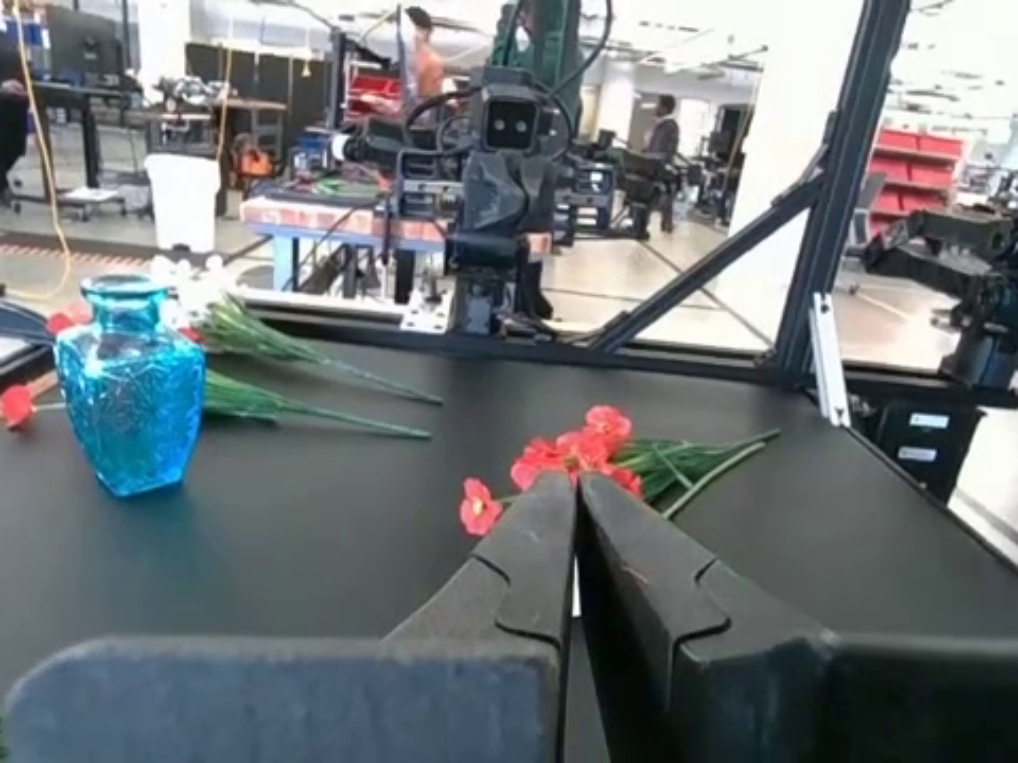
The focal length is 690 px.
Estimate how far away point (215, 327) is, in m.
0.658
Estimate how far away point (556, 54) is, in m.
0.657
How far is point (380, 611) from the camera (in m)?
0.354
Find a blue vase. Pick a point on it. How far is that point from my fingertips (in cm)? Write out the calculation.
Where the fingertips would meet: pixel (579, 507), depth ≈ 11.0 cm
Blue vase: pixel (132, 367), depth ≈ 39.9 cm
Ahead = object depth − fingertip depth = 39.9 − 11.0 = 28.9 cm
Right of the fingertips ≈ -23.4 cm
Down from the fingertips ≈ -3.1 cm
Total distance = √(ahead² + right² + down²) = √(28.9² + (-23.4)² + (-3.1)²) = 37.3 cm
